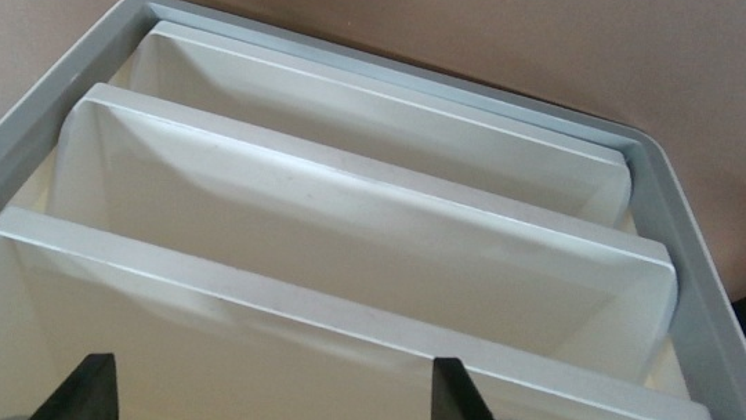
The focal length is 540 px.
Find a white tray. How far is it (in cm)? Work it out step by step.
Pixel: (198, 68)
Opposite edges: (137, 50), (628, 191)
Apparent size = sqrt((628 - 137)**2 + (191 - 50)**2) = 511 px
True size ~ 25.2 cm
Depth = focal length * true size / apparent size = 540 * 25.2 / 511 = 26.6 cm
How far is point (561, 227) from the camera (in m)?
0.22
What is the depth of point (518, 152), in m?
0.27
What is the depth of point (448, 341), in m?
0.17
